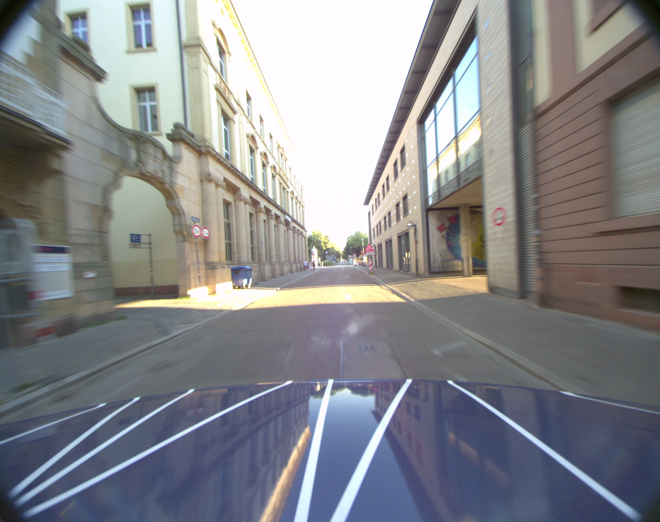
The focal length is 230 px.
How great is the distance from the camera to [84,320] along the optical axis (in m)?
5.96

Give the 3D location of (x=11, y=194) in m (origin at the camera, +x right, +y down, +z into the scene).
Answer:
(-6.33, -1.37, 4.59)

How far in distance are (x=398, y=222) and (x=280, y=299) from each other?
1308 centimetres

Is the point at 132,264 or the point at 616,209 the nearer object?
the point at 616,209

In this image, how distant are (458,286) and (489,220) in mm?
4151

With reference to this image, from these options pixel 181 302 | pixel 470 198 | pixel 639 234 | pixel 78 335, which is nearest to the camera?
pixel 639 234

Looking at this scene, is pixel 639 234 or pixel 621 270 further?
pixel 621 270

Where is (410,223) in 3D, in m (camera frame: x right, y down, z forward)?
(5.59, -2.80, 16.35)

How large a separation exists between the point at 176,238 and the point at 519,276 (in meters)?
14.0

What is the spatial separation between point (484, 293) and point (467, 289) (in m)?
1.14

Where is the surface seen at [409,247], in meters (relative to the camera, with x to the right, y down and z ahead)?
(5.71, -1.15, 16.84)

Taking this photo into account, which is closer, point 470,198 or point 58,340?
point 58,340

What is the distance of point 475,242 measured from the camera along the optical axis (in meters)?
13.8

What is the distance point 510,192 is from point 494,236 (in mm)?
1366

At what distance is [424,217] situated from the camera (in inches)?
549

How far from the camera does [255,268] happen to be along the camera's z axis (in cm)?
1796

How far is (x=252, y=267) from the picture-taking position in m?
16.0

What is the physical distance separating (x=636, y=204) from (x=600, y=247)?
812 mm

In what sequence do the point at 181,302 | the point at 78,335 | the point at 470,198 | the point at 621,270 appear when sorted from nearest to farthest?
the point at 621,270 → the point at 78,335 → the point at 181,302 → the point at 470,198

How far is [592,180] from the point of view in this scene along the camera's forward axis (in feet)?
14.4

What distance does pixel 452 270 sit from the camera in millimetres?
13928

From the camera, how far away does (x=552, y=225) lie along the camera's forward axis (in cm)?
528

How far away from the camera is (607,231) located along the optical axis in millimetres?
4166
